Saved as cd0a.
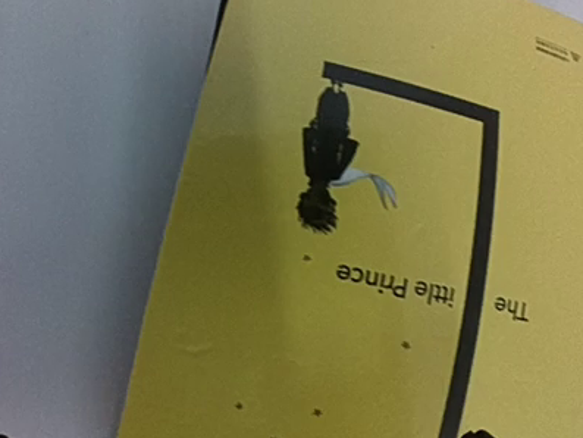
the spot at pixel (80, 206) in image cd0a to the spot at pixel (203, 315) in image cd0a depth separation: 28 millimeters
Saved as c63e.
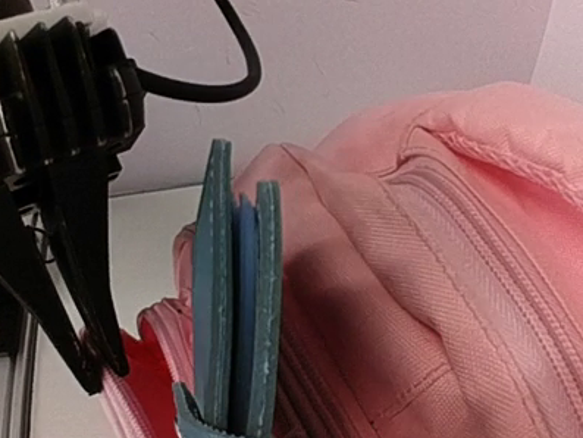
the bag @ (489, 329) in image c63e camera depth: 107 millimeters
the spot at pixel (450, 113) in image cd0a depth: 154 millimeters
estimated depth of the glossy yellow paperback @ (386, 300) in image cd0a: 139 millimeters
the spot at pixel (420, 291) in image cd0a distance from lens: 141 millimeters
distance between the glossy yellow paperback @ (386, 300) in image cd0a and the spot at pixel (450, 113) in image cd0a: 63 millimeters
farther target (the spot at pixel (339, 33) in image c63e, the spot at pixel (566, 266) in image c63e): The spot at pixel (339, 33) in image c63e
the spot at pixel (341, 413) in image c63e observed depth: 110 millimeters
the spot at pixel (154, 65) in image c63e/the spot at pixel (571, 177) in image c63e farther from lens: The spot at pixel (154, 65) in image c63e
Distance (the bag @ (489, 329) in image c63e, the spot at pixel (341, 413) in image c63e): 39 millimeters
